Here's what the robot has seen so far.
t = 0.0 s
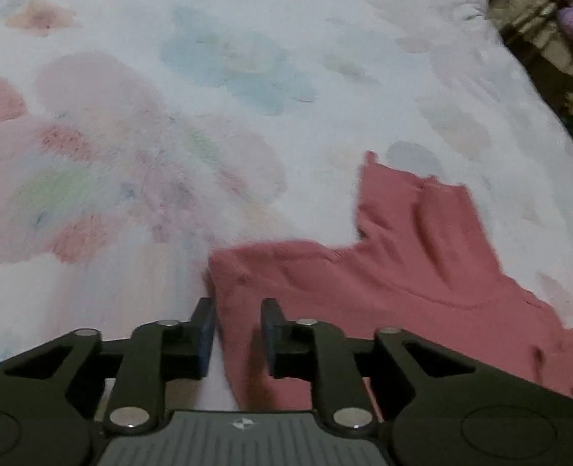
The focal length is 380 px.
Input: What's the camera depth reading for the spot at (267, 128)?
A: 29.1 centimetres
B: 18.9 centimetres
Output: A
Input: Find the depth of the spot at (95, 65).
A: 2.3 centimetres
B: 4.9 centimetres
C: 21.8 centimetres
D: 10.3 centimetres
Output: C
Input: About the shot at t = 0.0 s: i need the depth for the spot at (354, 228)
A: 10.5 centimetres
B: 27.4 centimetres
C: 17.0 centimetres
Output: B
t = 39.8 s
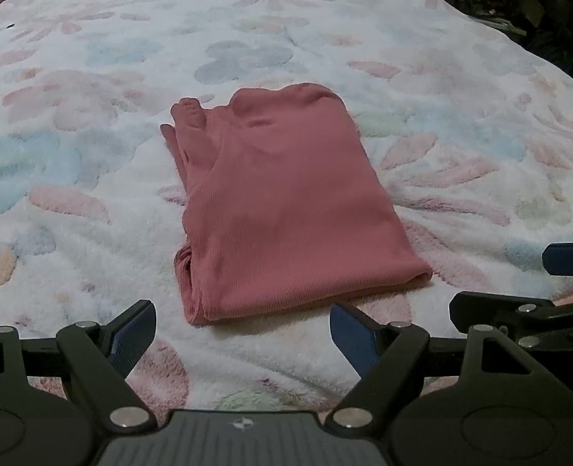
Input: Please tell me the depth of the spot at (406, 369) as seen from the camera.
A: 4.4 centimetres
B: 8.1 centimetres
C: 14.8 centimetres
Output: B
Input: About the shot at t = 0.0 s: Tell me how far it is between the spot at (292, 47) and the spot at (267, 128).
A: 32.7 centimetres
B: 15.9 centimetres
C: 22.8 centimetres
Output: B
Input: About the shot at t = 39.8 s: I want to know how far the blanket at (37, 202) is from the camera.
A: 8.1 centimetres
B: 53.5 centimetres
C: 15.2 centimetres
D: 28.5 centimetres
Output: D
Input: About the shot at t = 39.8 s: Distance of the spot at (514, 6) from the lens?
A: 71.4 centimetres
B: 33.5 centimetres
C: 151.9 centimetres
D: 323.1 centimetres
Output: C
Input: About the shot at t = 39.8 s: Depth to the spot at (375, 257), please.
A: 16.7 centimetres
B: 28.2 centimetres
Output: B
